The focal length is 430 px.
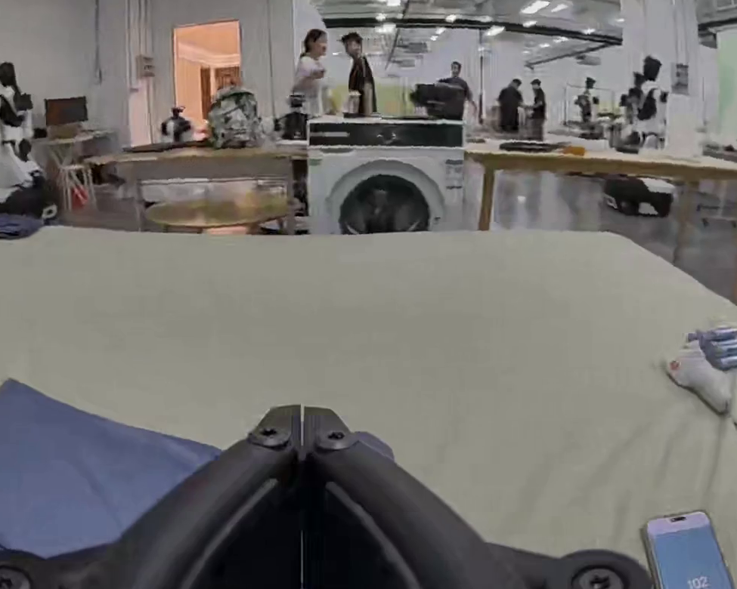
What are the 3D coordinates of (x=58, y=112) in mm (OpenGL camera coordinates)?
(-3907, 2220, -4108)

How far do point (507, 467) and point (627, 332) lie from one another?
0.371 metres

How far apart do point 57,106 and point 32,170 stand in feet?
6.152

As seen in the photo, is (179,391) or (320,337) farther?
(320,337)

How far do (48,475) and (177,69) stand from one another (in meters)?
6.914

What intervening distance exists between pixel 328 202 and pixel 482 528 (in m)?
1.397

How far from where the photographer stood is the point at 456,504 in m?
0.366

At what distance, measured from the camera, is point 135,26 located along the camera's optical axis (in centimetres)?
480.0

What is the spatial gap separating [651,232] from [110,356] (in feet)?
13.556

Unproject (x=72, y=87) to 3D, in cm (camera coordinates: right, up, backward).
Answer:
(-413.7, 281.7, -453.9)

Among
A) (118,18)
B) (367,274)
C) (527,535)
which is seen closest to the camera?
(527,535)

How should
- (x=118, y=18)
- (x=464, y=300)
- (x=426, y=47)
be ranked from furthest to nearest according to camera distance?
(x=426, y=47) → (x=118, y=18) → (x=464, y=300)

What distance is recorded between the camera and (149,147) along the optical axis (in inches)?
70.08

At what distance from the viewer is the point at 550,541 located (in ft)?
1.042

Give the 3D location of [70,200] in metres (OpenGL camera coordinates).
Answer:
(-3.098, 0.899, -3.671)

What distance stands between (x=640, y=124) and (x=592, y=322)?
410.9 cm

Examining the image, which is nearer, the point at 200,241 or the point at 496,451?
the point at 496,451

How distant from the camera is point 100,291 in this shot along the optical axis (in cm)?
72.1

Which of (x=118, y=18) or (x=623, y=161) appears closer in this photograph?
(x=623, y=161)

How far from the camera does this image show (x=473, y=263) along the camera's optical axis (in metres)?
0.931

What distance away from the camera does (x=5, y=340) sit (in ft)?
1.667

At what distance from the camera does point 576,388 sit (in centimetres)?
51.4

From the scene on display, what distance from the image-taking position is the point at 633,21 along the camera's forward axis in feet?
16.075
